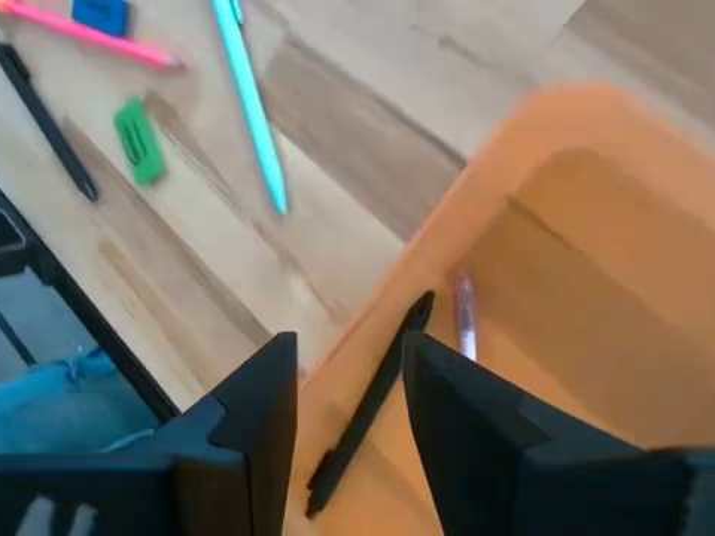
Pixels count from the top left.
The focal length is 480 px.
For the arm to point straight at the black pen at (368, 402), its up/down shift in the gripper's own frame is 8.7 cm down.
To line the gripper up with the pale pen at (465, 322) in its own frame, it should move 5.4 cm to the right and 3.7 cm down.
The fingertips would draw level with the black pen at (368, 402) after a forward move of 10.0 cm.
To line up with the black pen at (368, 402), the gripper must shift right.
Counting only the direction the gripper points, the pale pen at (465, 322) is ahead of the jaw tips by 8.6 cm.
